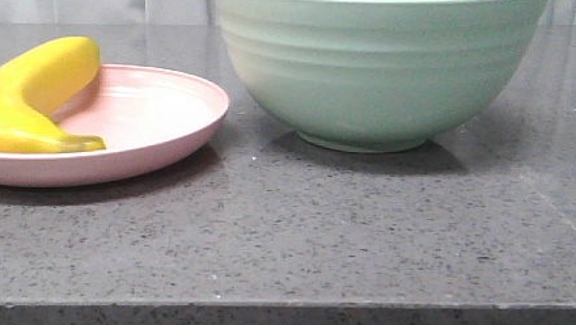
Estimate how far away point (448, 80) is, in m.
0.33
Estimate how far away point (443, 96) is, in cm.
34.0
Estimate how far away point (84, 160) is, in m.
0.32
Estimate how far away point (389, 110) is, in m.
0.34
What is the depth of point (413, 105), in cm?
34.0
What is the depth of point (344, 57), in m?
0.33
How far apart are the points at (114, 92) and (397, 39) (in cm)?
24.2
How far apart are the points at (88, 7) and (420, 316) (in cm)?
69.6
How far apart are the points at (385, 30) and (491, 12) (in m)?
0.06
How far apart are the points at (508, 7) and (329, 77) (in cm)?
9.6
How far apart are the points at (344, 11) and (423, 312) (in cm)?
15.0
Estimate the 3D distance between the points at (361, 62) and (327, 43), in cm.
1.9
